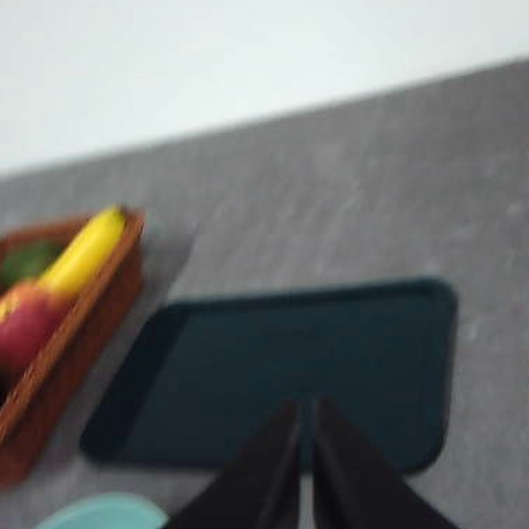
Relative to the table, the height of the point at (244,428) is 0 mm.
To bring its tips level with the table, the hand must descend 231 mm.
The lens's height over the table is 325 mm.
